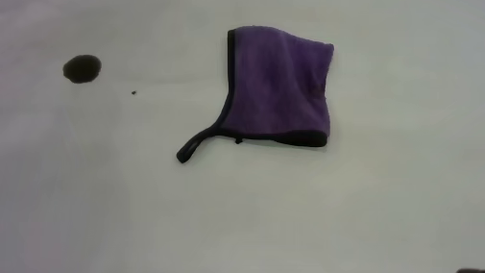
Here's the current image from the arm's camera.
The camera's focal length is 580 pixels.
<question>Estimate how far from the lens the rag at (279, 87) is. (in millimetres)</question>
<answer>569 millimetres or so.</answer>
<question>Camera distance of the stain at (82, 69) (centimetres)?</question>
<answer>Maybe 58.5 centimetres.</answer>
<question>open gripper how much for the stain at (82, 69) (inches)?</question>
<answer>Close to 1.5 inches.</answer>
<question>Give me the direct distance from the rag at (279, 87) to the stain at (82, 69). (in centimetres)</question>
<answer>Roughly 19.9 centimetres in a straight line.</answer>
